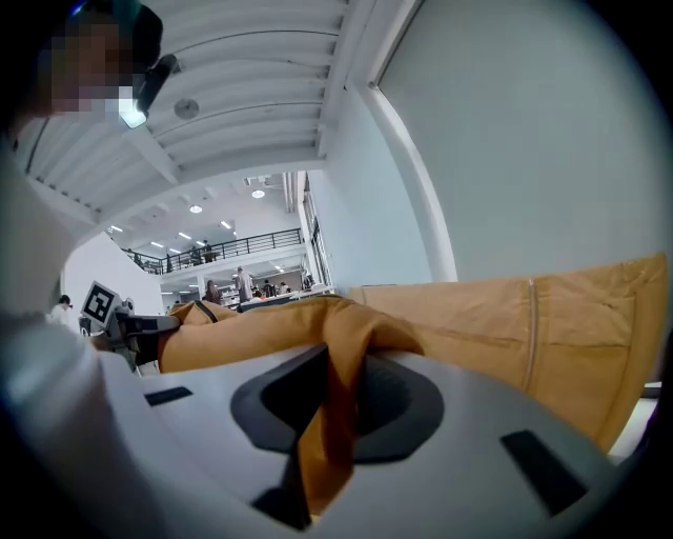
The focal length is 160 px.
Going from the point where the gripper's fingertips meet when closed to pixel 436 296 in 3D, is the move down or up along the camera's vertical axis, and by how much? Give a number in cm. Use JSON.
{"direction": "down", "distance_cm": 8.8}

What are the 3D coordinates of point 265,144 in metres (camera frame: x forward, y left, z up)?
(1.558, 0.879, 1.480)

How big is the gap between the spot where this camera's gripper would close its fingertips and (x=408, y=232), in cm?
85.4

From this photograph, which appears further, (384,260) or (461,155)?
(384,260)

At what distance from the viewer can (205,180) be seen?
1463 millimetres

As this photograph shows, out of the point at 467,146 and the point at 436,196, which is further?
the point at 436,196

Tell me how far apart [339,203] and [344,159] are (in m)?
0.505

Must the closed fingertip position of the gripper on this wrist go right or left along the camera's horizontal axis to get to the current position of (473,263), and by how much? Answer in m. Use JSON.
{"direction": "right", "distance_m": 0.681}

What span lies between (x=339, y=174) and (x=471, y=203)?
133.0cm

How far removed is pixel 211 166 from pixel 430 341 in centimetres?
269.7

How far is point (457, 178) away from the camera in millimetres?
616

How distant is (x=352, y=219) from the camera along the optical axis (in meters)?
1.504

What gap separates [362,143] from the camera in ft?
3.308

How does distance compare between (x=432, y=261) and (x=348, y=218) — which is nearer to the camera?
(x=432, y=261)

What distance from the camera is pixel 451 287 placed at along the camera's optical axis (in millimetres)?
586

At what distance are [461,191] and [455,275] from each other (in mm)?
440

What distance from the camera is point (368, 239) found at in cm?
128.8

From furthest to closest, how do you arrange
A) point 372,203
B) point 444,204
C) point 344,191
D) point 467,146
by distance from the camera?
point 344,191 > point 372,203 > point 444,204 > point 467,146

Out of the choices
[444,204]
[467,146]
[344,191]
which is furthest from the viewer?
[344,191]

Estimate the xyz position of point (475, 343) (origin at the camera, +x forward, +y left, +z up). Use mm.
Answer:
(478, -551, -309)

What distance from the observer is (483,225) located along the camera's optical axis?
563 mm

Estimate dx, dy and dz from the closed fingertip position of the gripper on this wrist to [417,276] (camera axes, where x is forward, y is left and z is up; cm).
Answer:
(71.4, -45.0, -0.3)

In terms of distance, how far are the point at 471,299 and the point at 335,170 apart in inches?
67.39

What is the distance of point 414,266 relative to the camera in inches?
32.62

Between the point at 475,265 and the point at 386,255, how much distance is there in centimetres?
56.2

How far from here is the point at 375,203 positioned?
1063mm

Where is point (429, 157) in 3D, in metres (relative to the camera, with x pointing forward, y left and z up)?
(0.725, -0.522, 0.619)
